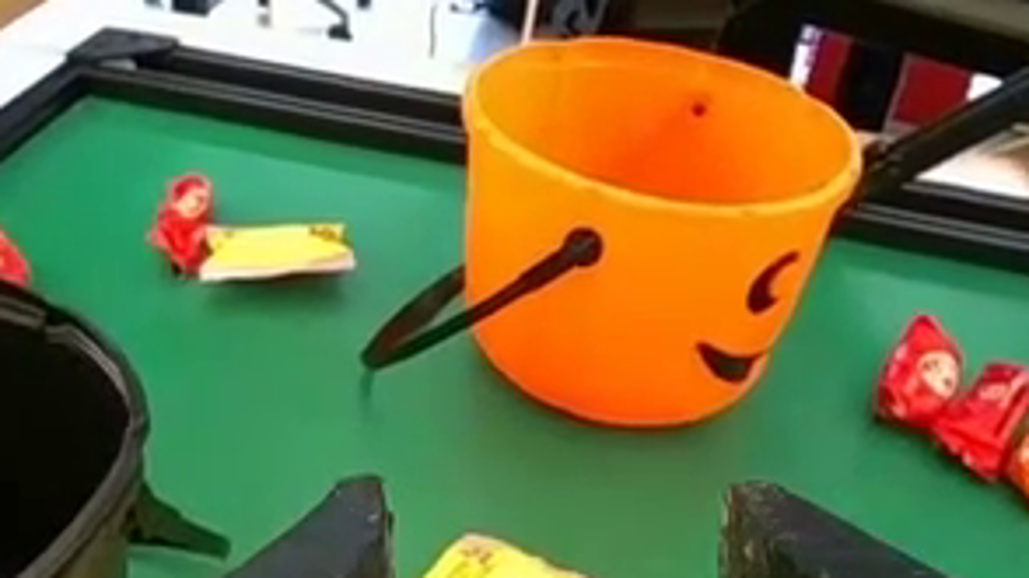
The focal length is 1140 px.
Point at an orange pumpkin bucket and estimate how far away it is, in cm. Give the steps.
Pixel: (656, 317)
Edge pixels: (469, 180), (791, 307)
Span in pixels = √((791 − 469)² + (307 − 180)²) = 346 px
Real span ≈ 15.0 cm
Depth = focal length × real span ÷ span in pixels = 1140 × 15.0 ÷ 346 = 49.4 cm
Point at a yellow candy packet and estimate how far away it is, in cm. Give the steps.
Pixel: (264, 253)
Edge pixels: (208, 253), (351, 253)
Span in pixels = 351 − 208 = 143 px
Real span ≈ 7.6 cm
Depth = focal length × real span ÷ span in pixels = 1140 × 7.6 ÷ 143 = 60.6 cm
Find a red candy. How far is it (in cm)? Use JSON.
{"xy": [918, 383], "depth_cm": 55.3}
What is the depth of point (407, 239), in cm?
65.5
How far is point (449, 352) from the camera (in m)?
0.571
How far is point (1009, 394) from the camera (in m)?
0.536
